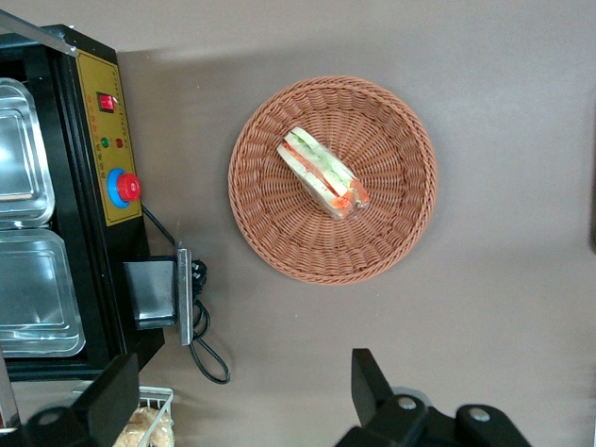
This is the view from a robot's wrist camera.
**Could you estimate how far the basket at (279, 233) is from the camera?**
57.7 cm.

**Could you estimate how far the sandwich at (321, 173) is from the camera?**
46.7 cm.

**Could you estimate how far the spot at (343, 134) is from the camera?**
54.1 cm.

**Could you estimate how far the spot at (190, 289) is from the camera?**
55.2 cm.

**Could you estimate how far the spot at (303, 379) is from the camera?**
63.4 cm.

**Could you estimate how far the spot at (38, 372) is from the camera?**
53.7 cm.

